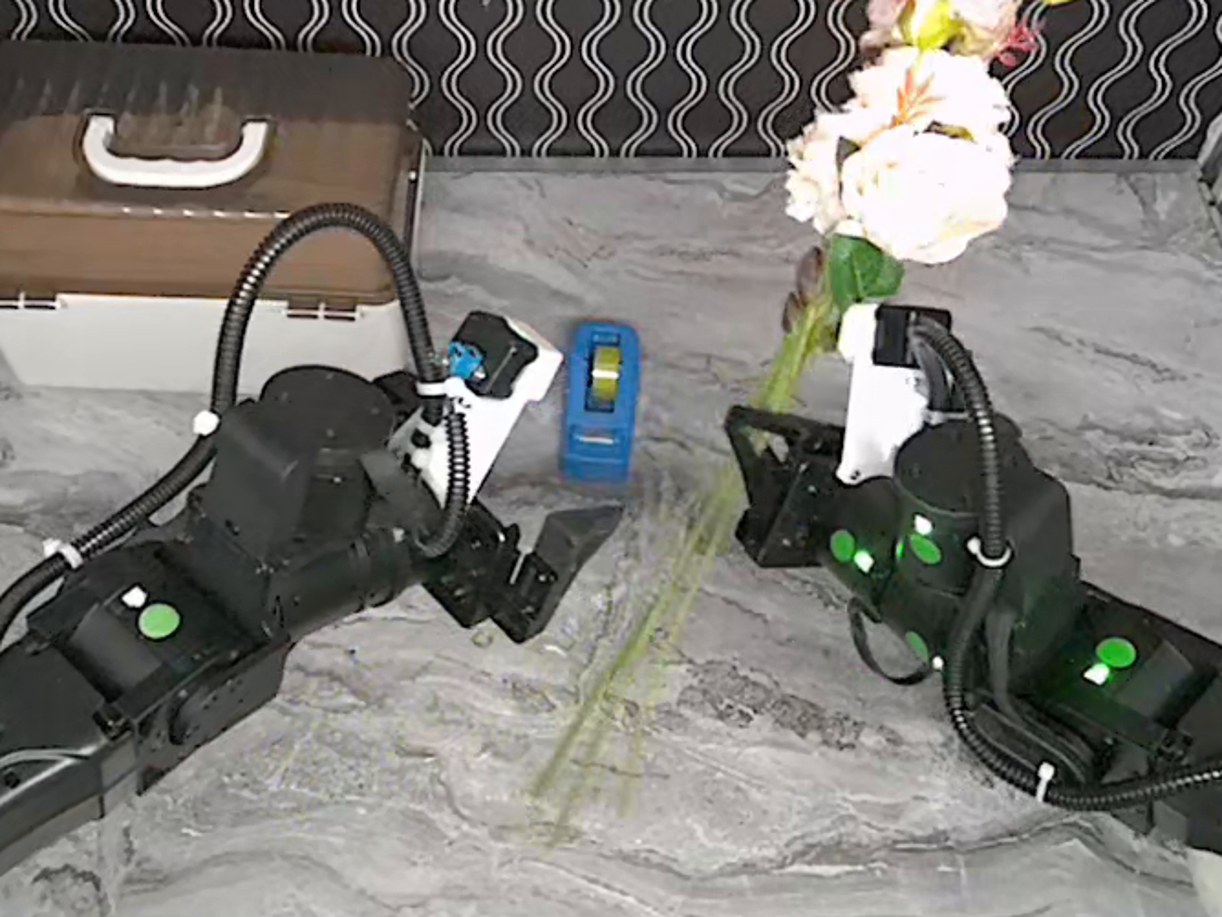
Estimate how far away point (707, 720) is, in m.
0.907
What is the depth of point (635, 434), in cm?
105.3
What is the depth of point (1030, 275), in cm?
115.0
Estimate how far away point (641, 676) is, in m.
0.937
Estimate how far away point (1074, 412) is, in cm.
106.7
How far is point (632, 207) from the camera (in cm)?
120.5
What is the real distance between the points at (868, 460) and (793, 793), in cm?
30.4
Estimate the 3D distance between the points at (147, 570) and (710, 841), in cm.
46.9
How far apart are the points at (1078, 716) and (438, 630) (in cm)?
48.7
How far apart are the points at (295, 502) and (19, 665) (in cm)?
11.9
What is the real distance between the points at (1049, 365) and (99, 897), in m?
0.801
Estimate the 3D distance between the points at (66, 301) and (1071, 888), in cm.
76.3
